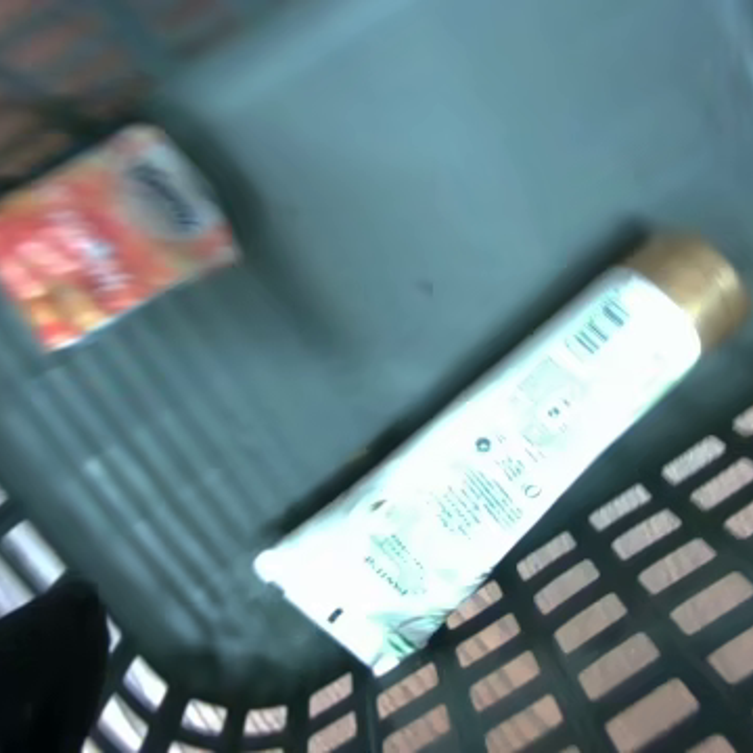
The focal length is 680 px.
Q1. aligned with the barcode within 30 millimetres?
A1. Nope

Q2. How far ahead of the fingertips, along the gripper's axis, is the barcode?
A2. About 162 millimetres.

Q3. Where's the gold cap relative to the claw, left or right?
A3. Confirmed: right.

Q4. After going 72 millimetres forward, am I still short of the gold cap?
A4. Yep

